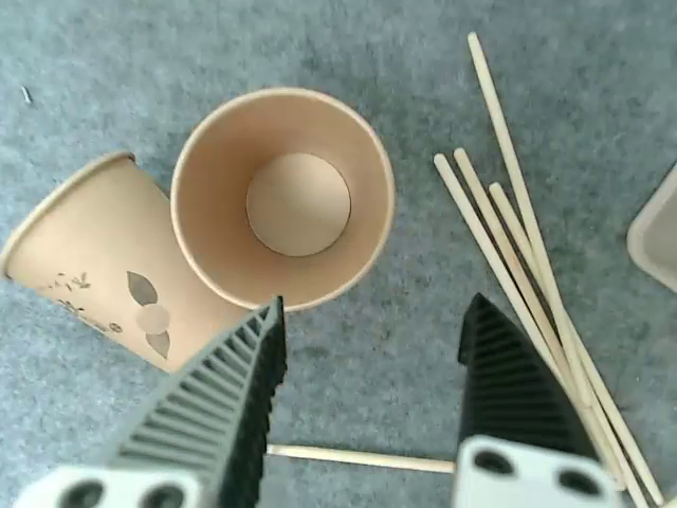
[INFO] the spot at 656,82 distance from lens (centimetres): 24.4
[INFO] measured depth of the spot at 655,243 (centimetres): 24.4
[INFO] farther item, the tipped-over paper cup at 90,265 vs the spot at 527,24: spot at 527,24
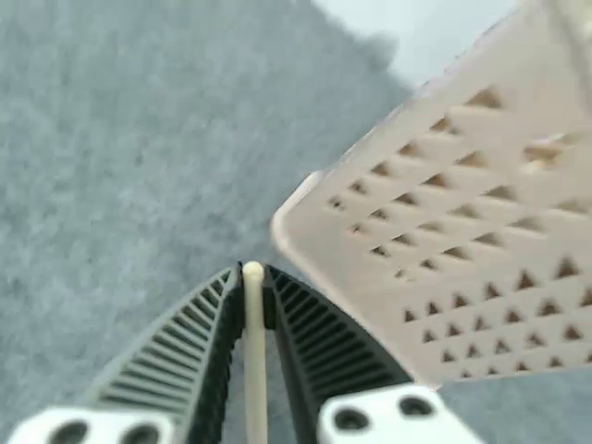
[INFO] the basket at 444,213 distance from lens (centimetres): 16.7
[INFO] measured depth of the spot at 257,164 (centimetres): 24.9
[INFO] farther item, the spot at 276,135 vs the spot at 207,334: spot at 276,135
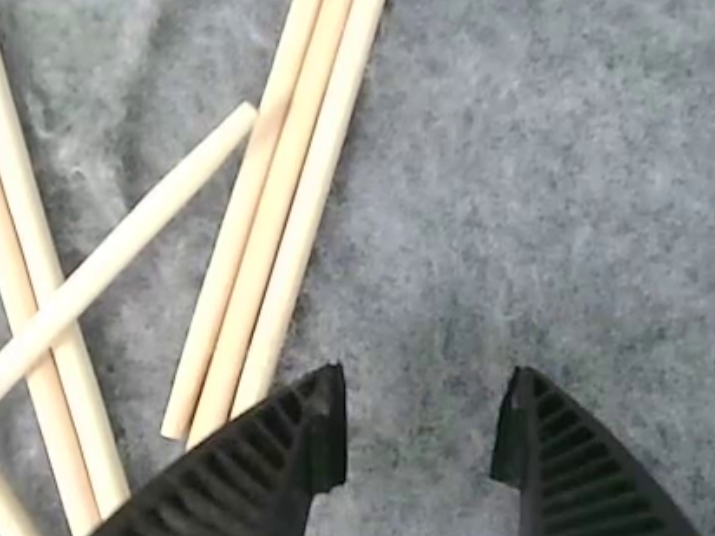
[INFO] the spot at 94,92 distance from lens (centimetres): 15.5
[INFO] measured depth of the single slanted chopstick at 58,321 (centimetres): 14.4
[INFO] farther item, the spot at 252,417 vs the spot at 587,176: spot at 587,176
